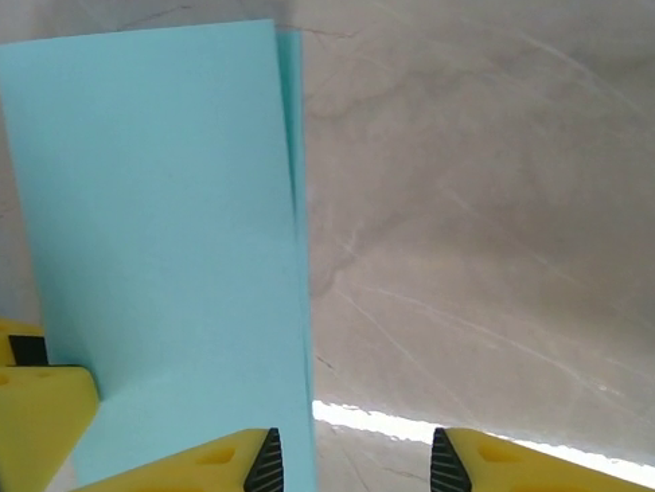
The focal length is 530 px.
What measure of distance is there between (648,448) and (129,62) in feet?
0.517

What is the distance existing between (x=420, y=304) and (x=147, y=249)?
81 millimetres

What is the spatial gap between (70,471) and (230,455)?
169 mm

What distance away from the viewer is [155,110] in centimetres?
14.6

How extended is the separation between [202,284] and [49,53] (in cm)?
8.0

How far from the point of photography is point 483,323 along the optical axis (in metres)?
0.118

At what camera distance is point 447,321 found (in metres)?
0.122

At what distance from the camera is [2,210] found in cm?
19.2

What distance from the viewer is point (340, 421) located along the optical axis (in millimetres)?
143

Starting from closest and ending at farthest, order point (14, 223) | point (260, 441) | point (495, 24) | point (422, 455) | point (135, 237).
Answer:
point (260, 441) < point (495, 24) < point (422, 455) < point (135, 237) < point (14, 223)

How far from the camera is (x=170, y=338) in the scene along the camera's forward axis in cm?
15.9

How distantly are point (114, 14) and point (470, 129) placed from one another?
4.08 inches

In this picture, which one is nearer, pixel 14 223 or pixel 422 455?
pixel 422 455

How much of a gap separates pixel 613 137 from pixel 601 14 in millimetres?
22

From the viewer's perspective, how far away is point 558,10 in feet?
0.320

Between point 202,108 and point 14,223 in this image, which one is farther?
point 14,223

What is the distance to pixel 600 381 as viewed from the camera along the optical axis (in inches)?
4.28

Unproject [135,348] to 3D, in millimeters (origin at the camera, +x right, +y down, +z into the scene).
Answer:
(-59, 32, 164)

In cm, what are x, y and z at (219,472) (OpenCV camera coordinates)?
(-1.5, 3.1, 7.3)

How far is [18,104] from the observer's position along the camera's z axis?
16.1 centimetres

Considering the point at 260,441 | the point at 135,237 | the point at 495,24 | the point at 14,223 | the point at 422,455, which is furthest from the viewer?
the point at 14,223

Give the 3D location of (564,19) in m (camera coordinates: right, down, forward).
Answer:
(0.044, -0.042, 0.098)

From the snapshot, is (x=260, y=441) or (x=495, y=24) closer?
(x=260, y=441)
